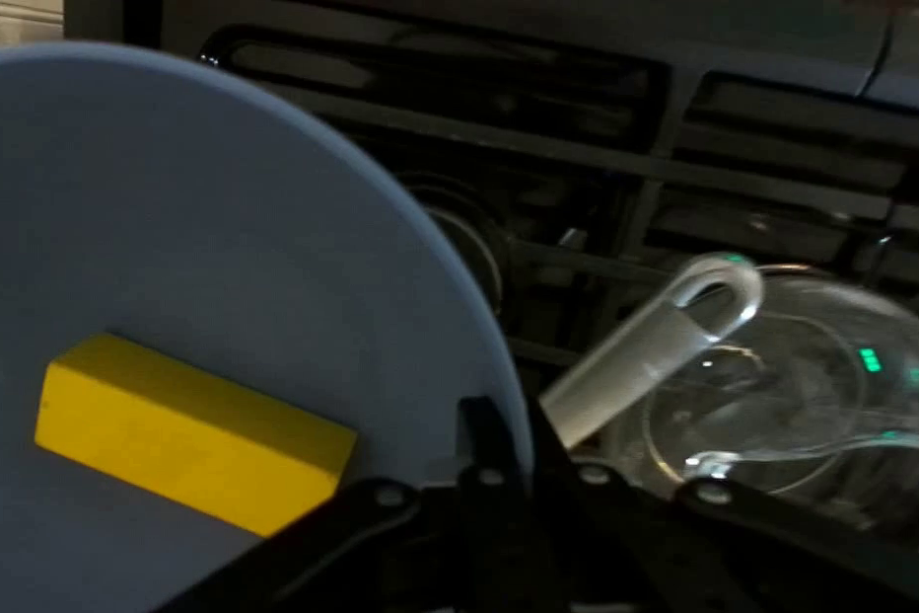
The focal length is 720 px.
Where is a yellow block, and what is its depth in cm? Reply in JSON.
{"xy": [193, 435], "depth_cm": 20.4}
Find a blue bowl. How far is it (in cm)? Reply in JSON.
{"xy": [159, 267], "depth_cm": 20.5}
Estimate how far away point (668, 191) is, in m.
0.356
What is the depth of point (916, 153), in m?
0.340
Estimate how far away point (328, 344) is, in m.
0.214
